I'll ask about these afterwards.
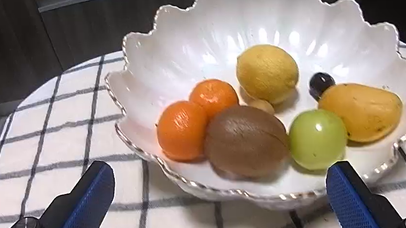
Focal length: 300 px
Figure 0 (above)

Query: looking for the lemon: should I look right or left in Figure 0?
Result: right
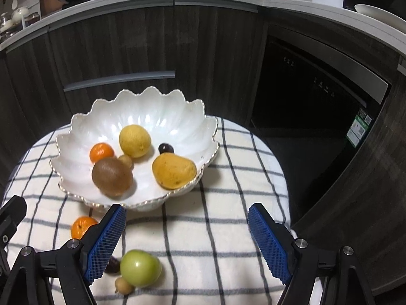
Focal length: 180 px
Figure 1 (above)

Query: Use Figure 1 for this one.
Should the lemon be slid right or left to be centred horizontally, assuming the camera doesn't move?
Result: right
